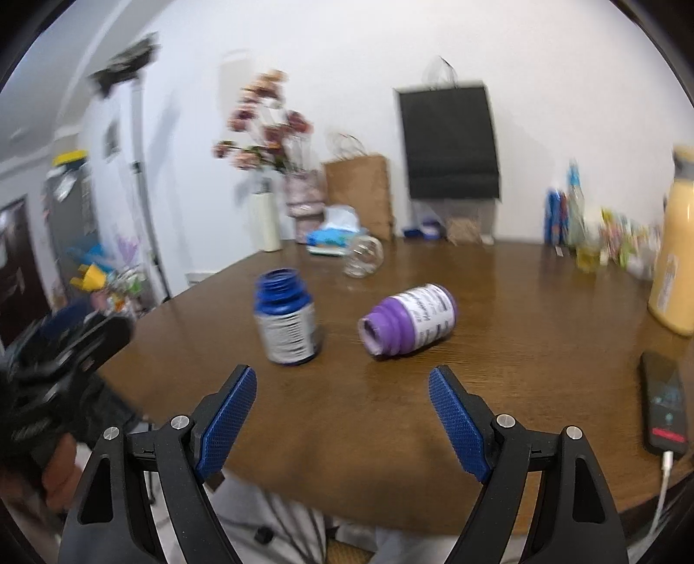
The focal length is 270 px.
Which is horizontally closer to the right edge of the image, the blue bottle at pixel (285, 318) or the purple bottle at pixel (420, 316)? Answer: The purple bottle
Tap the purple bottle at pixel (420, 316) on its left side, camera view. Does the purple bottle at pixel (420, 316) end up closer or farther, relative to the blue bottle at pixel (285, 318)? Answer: Farther
